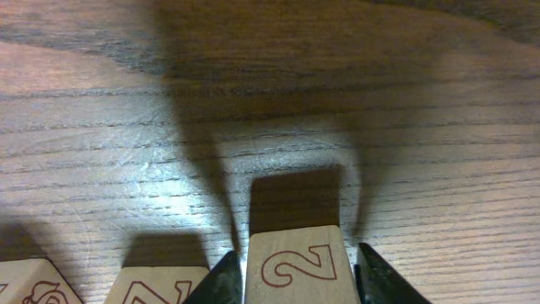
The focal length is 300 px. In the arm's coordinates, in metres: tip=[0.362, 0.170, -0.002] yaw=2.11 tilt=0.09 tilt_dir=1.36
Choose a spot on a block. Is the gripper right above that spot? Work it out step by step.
Block: pixel (300, 292)
Going straight down, the gripper lands at: (288, 255)
Error right in the picture ≈ 0.003 m
Error up in the picture ≈ 0.010 m, ignoring height (the point only appears below the landing spot because of the viewpoint)
Picture right, in the arm's axes = (cos(yaw), sin(yaw)) = (cos(2.11), sin(2.11)) = (-0.513, 0.858)
Picture up, in the arm's axes = (-sin(yaw), cos(yaw)) = (-0.858, -0.513)
Move = error right × picture right + error up × picture up = 0.003 × (-0.513, 0.858) + 0.010 × (-0.858, -0.513) = (-0.010, -0.003) m
Goal = tip + move = (0.362, 0.170) + (-0.010, -0.003) = (0.352, 0.167) m
Length of the move = √((-0.010)² + (-0.003)²) = 0.010 m
Lined up (within 0.02 m)? 0.010 < 0.02, so yes
